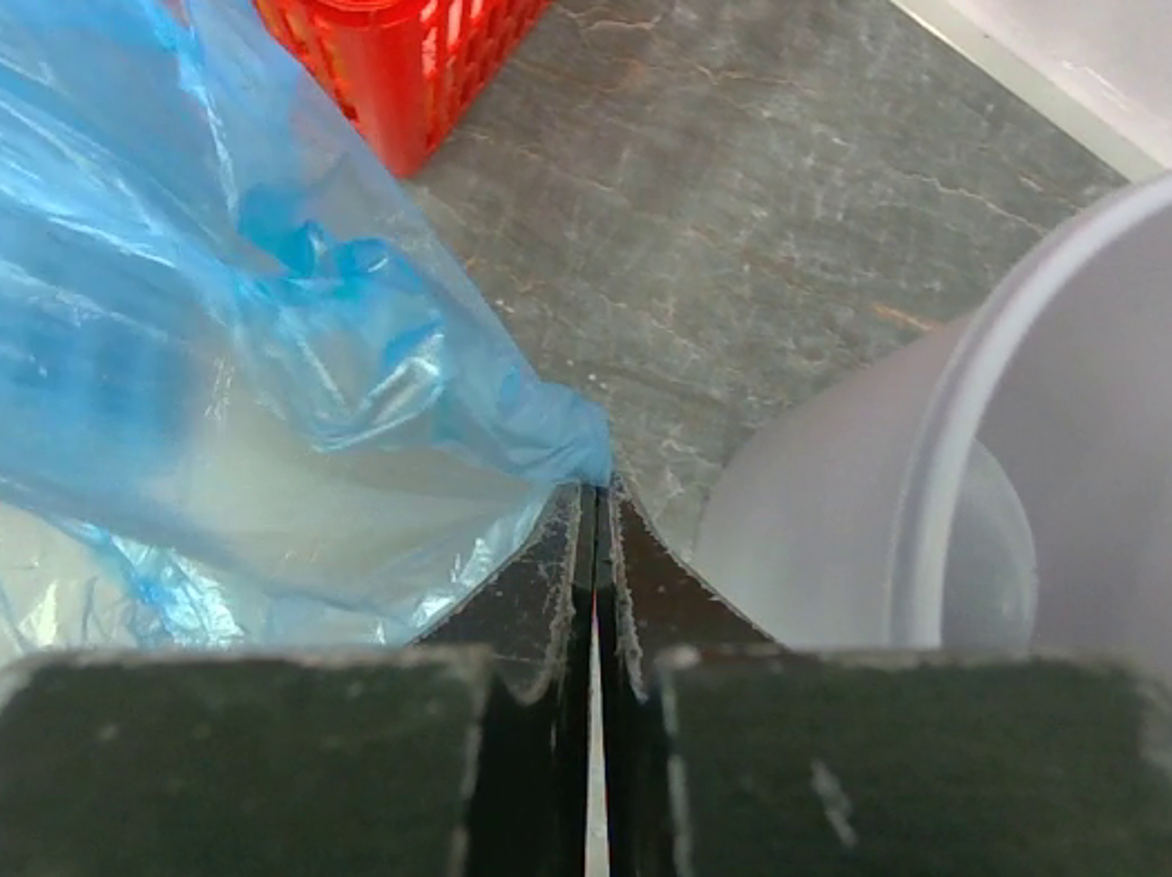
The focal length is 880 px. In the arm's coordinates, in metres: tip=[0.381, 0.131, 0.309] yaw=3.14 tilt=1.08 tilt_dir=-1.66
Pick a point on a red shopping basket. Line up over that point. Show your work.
Red shopping basket: at (414, 72)
Where the gripper would land: (503, 530)
Offset right in the picture ≈ -0.041 m
Offset up in the picture ≈ 0.157 m
Picture right, in the arm's axes = (cos(yaw), sin(yaw)) = (cos(3.14), sin(3.14)) = (-1.000, 0.002)
Picture up, in the arm's axes = (-sin(yaw), cos(yaw)) = (-0.002, -1.000)
Move = offset right × picture right + offset up × picture up = -0.041 × (-1.000, 0.002) + 0.157 × (-0.002, -1.000) = (0.041, -0.157) m
Goal = tip + move = (0.381, 0.131) + (0.041, -0.157) = (0.422, -0.026) m
Length of the move = √(0.041² + (-0.157)²) = 0.162 m
Lined up before moving (within 0.02 m)? 0.162 ≥ 0.02, so no
